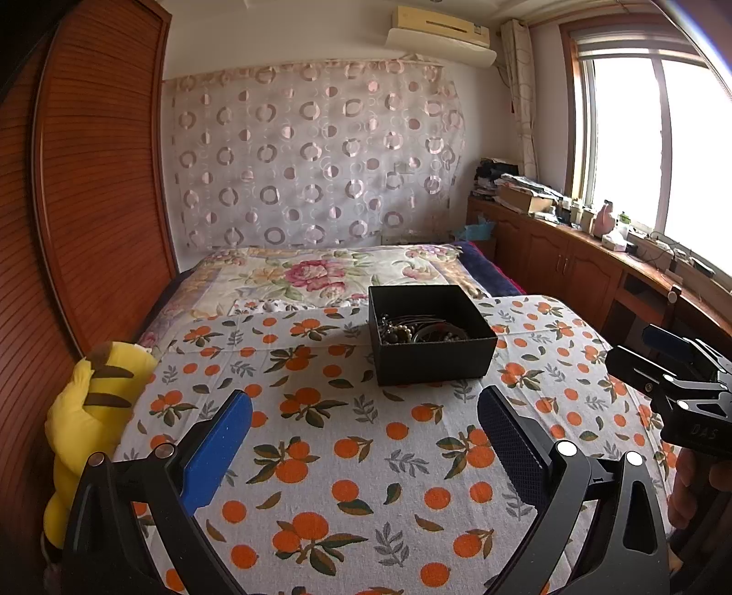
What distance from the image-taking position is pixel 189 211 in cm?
178.2

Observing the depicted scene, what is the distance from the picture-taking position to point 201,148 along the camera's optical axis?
156.7cm

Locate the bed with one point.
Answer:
(320, 458)

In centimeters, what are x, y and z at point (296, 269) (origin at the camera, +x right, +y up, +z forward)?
(-31.6, 19.4, 124.8)

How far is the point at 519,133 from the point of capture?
162.2cm

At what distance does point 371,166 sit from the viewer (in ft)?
6.27

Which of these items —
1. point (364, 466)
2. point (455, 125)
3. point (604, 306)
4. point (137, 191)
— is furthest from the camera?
point (455, 125)

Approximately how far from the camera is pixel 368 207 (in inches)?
81.66

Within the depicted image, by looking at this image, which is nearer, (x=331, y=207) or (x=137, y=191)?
(x=137, y=191)

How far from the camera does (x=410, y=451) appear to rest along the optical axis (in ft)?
0.73

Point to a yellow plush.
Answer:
[92, 412]

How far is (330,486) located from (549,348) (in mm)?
339

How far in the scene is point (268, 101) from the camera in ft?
4.95

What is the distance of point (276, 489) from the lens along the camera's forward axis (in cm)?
18.7

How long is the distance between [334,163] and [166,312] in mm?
1591

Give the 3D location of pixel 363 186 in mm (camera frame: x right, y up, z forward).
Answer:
(-17, 947, 1983)

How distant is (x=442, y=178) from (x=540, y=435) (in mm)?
2299

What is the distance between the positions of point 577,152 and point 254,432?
2.26 meters

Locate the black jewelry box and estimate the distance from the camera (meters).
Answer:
[433, 353], 0.272 meters
